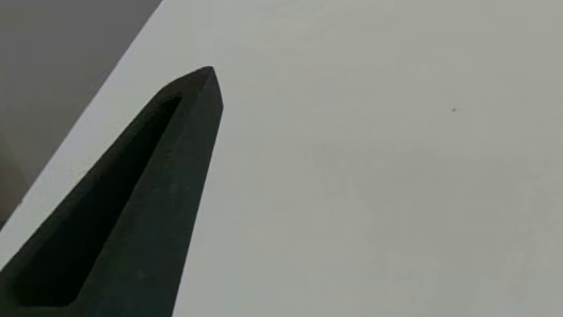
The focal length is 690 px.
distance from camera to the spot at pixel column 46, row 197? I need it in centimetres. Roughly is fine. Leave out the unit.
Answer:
41
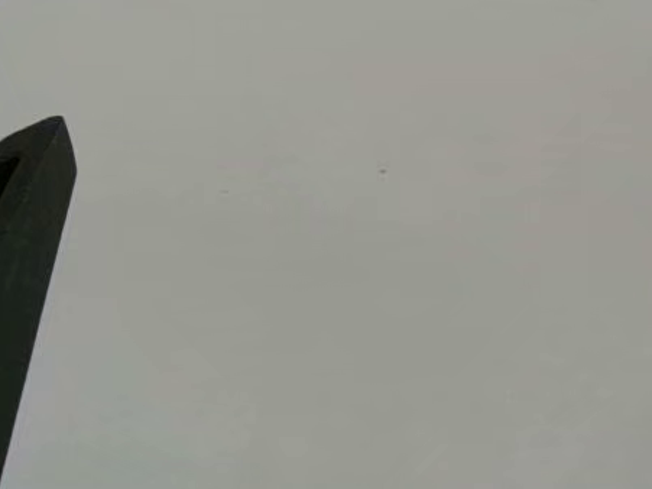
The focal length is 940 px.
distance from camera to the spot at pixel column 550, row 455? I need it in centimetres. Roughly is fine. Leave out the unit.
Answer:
33
